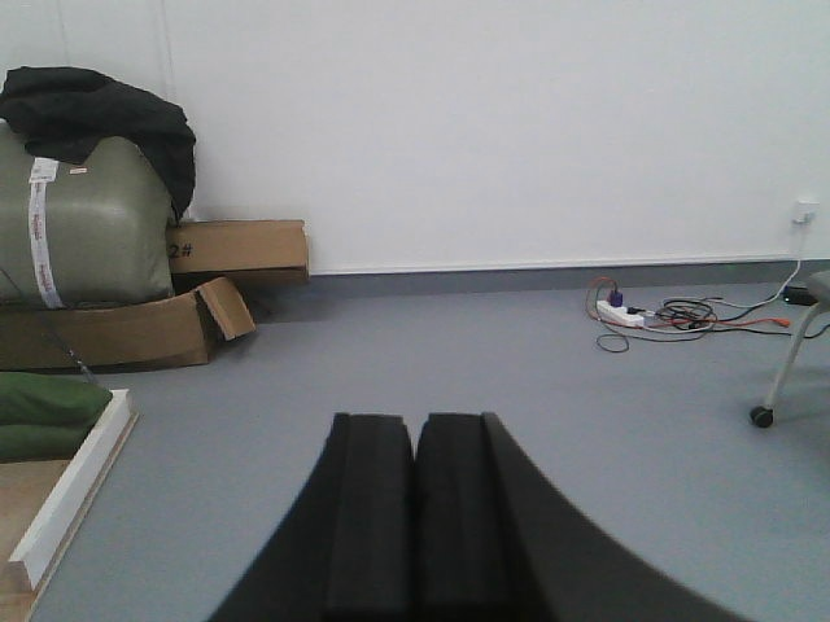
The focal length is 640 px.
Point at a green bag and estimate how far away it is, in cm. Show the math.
Pixel: (49, 414)
Endpoints: (55, 377), (55, 458)
Size in the image = 458 - 377 = 81 px
Actual size ≈ 19.6 cm
Depth = focal length × actual size / size in the image = 640 × 19.6 / 81 = 154.9 cm
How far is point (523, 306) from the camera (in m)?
2.532
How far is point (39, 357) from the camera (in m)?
1.996
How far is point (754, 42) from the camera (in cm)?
239.0
